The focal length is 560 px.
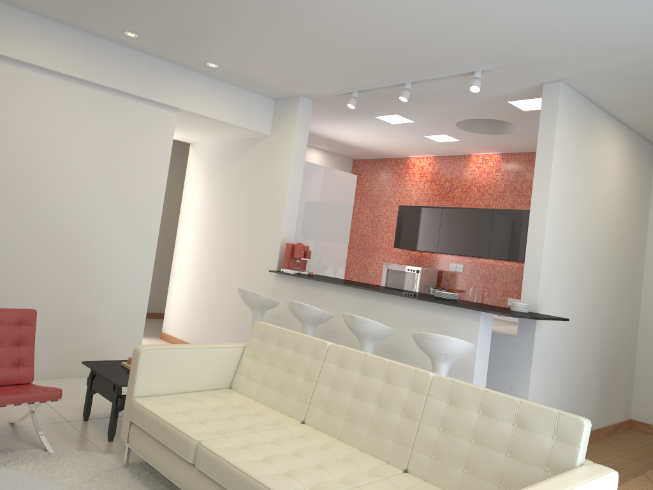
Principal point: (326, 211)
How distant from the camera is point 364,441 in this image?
3.04m

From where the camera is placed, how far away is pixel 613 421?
234 inches

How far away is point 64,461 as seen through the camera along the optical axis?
136 inches

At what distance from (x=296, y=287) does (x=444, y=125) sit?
2.70 metres

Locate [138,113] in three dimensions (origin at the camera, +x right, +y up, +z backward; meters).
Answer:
(-1.88, 0.98, -5.65)

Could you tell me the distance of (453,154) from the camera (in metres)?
8.48

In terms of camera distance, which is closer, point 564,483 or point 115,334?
point 564,483

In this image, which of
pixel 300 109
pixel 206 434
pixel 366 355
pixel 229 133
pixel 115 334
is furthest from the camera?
pixel 229 133

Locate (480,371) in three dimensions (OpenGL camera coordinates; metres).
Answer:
(1.19, -1.24, -4.38)

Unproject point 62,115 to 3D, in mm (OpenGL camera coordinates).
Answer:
(-2412, 876, -5164)

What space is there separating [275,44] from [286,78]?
0.92m

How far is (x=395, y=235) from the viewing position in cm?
910

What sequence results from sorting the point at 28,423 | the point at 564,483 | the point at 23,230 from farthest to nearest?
the point at 23,230 > the point at 28,423 > the point at 564,483

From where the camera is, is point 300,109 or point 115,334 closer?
point 115,334

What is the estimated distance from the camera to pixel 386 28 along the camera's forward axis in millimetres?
4226

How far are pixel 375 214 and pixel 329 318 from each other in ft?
14.8

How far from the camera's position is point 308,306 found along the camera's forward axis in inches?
196

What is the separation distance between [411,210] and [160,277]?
4399mm

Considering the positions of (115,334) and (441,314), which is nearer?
(441,314)

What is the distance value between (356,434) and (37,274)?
3.45 m

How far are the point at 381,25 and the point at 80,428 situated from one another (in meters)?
3.65

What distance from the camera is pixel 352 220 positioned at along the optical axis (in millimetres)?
9832

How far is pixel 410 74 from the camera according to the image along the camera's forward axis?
17.0 ft
